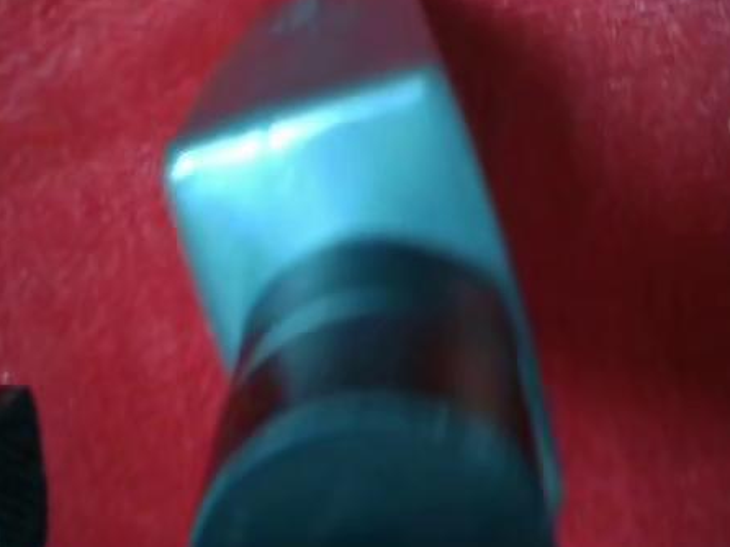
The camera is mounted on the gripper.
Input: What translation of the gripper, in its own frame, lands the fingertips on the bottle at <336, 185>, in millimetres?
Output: Left 10 millimeters, then up 36 millimeters, then back 3 millimeters.
